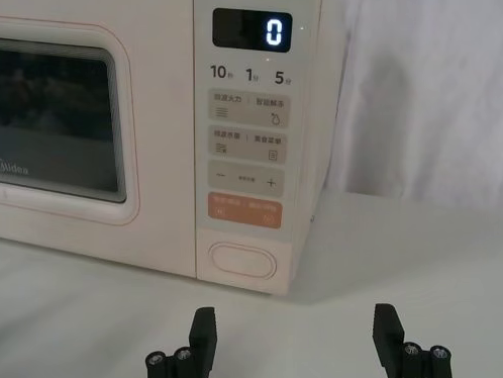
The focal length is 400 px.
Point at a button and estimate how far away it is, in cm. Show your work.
Pixel: (243, 261)
Edge pixels: (209, 253), (276, 266)
Apparent size = √((276 − 209)² + (266 − 253)²) = 68 px
Actual size ≈ 5.6 cm
Depth = focal length × actual size ÷ apparent size = 400 × 5.6 ÷ 68 = 32.9 cm
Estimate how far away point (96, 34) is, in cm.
27.6
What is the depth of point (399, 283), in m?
0.38
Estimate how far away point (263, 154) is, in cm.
28.5
